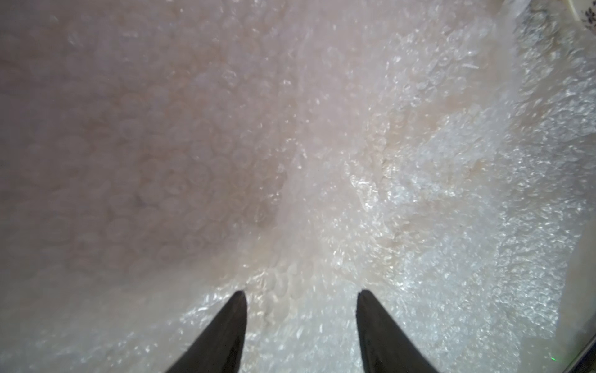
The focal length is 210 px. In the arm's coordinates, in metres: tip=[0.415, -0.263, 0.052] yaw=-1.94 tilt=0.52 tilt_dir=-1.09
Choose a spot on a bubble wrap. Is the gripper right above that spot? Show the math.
Bubble wrap: pixel (305, 152)
Spot straight below the gripper: (280, 268)
Error right in the image ≈ 0.014 m
Error up in the image ≈ 0.066 m
Image right, in the arm's axes = (cos(yaw), sin(yaw)) = (cos(-1.94), sin(-1.94)) = (-0.361, -0.933)
Image up, in the arm's axes = (-sin(yaw), cos(yaw)) = (0.933, -0.361)
Move = error right × image right + error up × image up = 0.014 × (-0.361, -0.933) + 0.066 × (0.933, -0.361) = (0.057, -0.037) m
New position = tip + move = (0.415, -0.263) + (0.057, -0.037) = (0.472, -0.300) m
Distance to move = √(0.057² + (-0.037)²) = 0.068 m
Lined up (within 0.02 m)? 0.068 ≥ 0.02, so no
